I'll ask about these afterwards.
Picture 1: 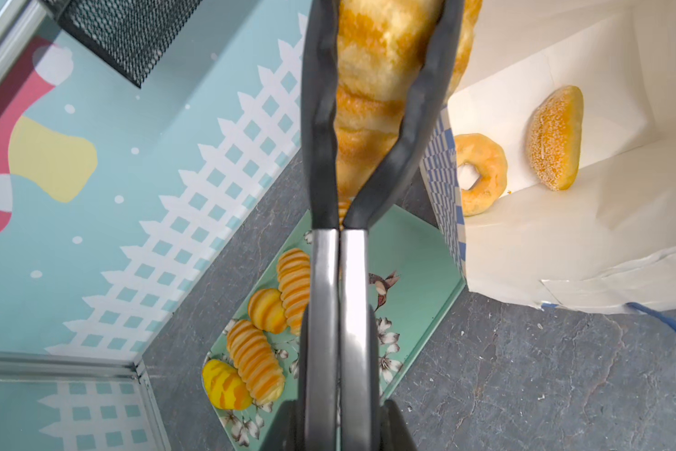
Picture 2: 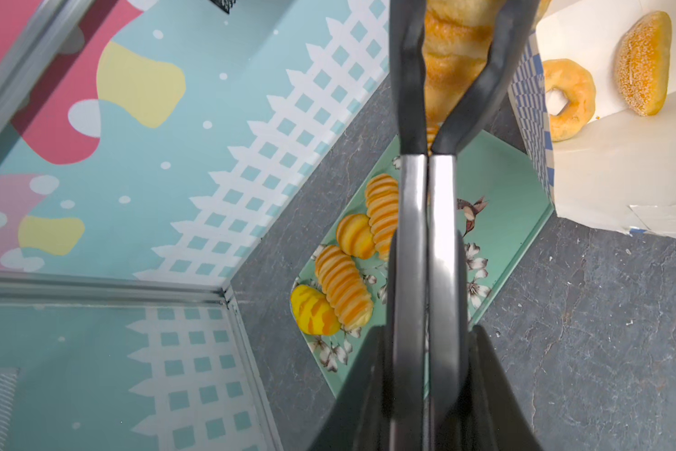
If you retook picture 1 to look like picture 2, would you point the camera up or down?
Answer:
Down.
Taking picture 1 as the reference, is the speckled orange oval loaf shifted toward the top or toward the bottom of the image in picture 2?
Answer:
Toward the top.
